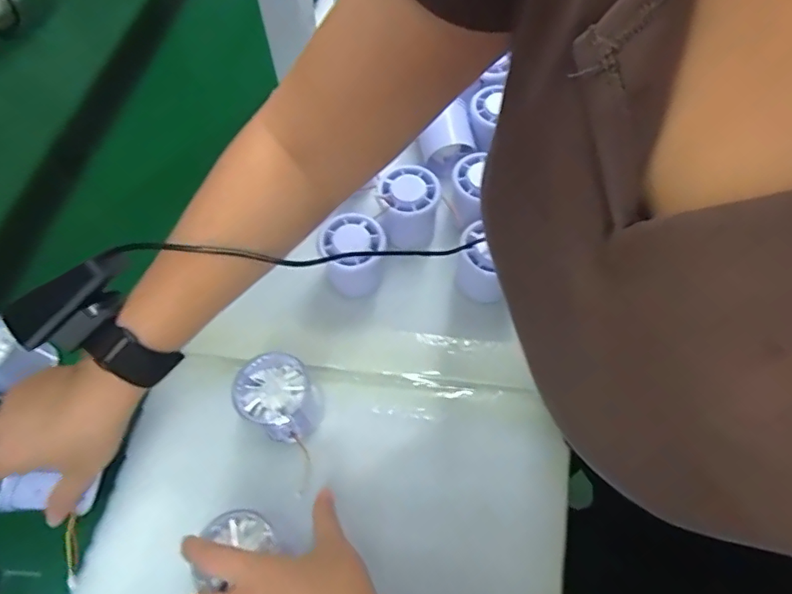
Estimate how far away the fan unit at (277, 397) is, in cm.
40.0
